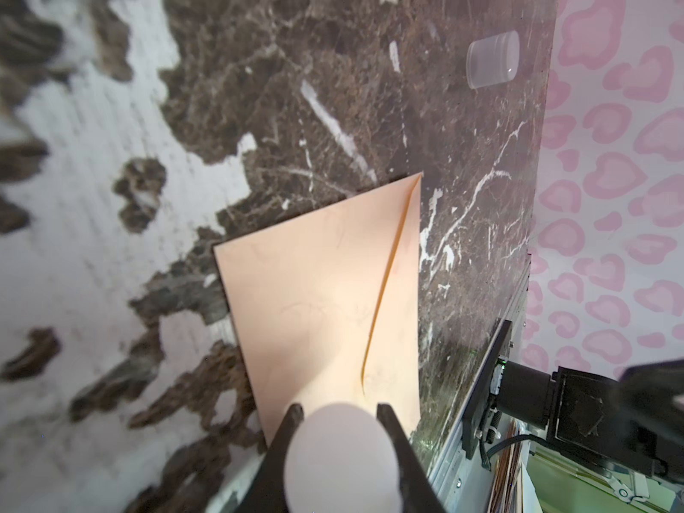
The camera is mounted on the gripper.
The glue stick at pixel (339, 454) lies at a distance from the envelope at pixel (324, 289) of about two inches.
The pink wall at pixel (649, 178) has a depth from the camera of eighteen inches.
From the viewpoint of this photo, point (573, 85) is nineteen inches away.
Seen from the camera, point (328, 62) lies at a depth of four inches.
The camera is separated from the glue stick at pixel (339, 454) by two inches.
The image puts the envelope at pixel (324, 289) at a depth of four inches.
